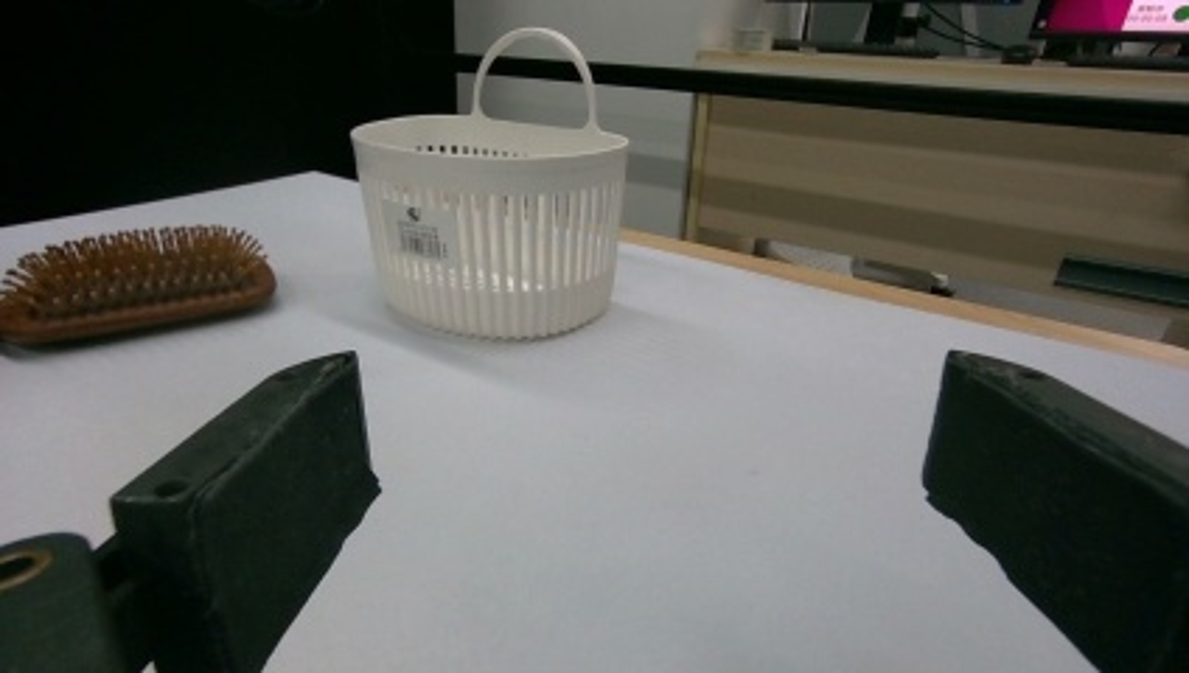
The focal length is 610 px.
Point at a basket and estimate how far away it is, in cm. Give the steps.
Position in the image: (486, 222)
Edges: (368, 216), (626, 164)
Span in the image = sqrt((626 - 368)**2 + (216 - 164)**2) = 263 px
Actual span ~ 14.3 cm
Distance from the camera = focal length * actual span / span in the image = 610 * 14.3 / 263 = 33.2 cm
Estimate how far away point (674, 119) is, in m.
1.475
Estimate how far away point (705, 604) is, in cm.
18.5
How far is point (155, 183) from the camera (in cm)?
129.4
